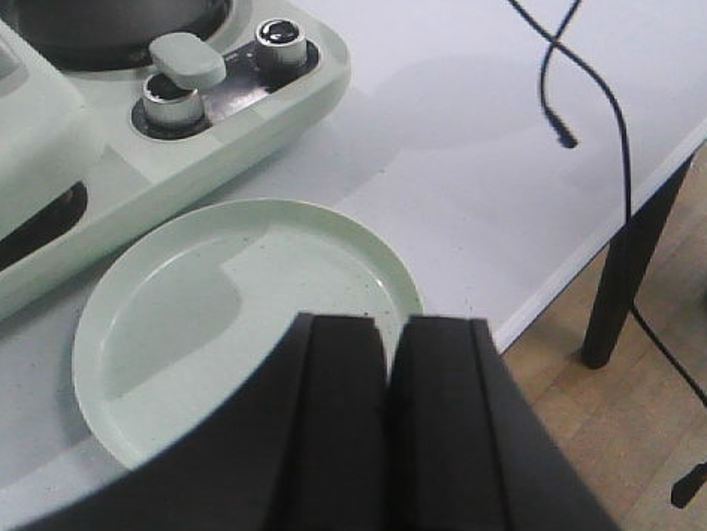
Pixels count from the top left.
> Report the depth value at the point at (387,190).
0.493m
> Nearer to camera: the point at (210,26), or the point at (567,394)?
the point at (210,26)
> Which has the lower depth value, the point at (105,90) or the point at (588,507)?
the point at (588,507)
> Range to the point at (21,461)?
0.377m
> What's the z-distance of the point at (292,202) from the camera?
0.454m
